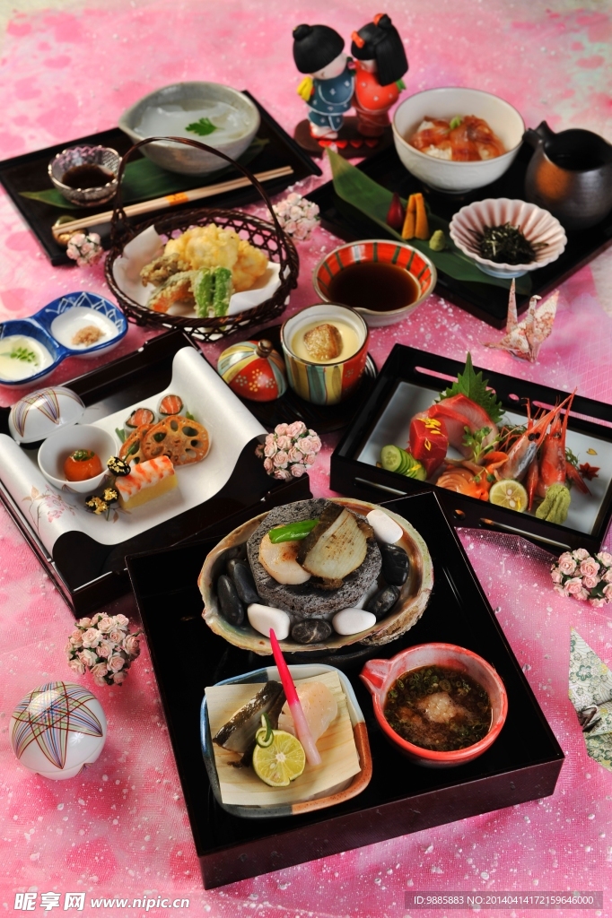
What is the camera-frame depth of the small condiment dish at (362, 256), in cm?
117.5
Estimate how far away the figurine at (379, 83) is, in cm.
136.7
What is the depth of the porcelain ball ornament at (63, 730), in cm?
89.3
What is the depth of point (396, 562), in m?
0.922
